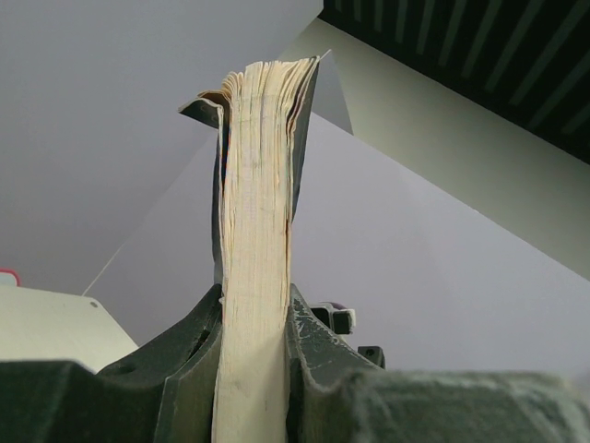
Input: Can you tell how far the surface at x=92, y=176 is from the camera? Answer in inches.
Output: Around 31.4 in.
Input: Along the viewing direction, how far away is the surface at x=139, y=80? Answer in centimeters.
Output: Around 74.1 cm.
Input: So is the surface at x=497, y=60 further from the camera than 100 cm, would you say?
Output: Yes.
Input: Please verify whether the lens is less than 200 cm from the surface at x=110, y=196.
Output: Yes.
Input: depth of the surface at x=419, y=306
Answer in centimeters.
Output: Around 79.6 cm.
